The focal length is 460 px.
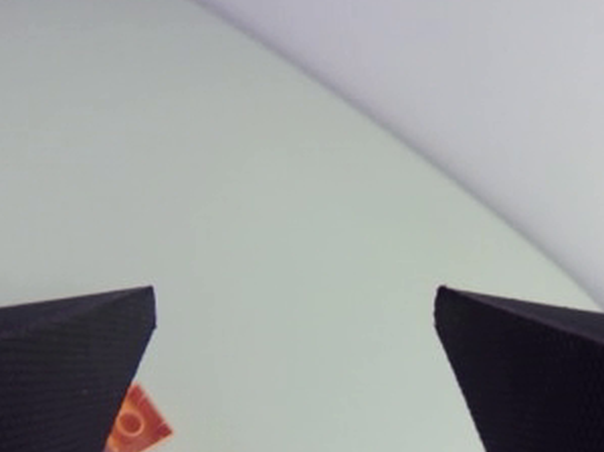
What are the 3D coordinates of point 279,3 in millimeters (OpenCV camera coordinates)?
(-31, -308, 584)

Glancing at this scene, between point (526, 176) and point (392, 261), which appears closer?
point (392, 261)

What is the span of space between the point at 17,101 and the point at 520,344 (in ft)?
1.229

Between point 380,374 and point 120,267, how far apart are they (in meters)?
0.188

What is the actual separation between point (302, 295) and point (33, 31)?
0.369 m

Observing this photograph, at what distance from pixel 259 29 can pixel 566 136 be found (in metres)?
0.451

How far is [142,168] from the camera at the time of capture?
0.334 meters

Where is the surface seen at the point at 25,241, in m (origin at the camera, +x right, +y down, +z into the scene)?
(-0.166, 0.013, 0.241)

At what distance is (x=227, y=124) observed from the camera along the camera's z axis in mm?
430

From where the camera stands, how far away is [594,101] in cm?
47.9

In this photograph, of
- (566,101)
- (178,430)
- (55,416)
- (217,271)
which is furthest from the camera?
(566,101)

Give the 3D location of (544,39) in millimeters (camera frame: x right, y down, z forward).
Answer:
(298, -221, 471)

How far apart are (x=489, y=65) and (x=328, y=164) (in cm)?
25.4

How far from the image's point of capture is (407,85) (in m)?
0.574

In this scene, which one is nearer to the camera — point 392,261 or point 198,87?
point 392,261

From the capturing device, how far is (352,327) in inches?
12.87

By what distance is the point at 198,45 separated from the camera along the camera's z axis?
51.4cm

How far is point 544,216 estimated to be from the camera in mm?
581

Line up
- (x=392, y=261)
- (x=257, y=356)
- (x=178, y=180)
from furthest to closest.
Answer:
(x=392, y=261)
(x=178, y=180)
(x=257, y=356)

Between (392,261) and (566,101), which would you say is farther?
(566,101)

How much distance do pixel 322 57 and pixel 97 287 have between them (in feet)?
1.532

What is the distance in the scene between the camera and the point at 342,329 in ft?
1.055

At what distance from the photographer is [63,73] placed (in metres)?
0.359
